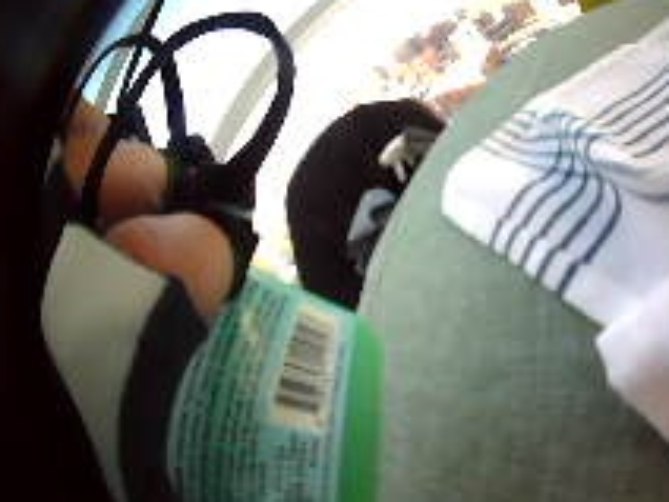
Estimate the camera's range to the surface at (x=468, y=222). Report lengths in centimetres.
Roughly 12.4 centimetres from the viewpoint.

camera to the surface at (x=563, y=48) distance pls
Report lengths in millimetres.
The depth is 119 millimetres.

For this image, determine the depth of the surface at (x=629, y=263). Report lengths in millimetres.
That's 43 millimetres.

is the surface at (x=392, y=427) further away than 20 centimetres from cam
No

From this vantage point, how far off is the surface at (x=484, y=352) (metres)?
I'd estimate 0.086 metres.

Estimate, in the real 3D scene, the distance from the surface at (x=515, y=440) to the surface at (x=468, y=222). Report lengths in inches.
Somewhere around 4.3 inches.

